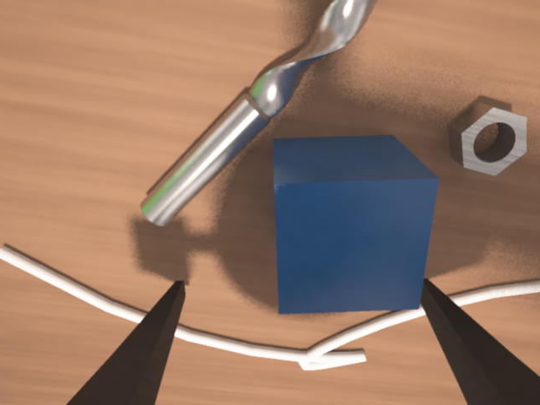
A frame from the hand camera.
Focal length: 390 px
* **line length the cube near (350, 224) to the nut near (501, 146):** 0.065 metres.
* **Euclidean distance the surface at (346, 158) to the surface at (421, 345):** 0.103 metres.
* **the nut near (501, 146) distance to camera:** 0.124 metres.
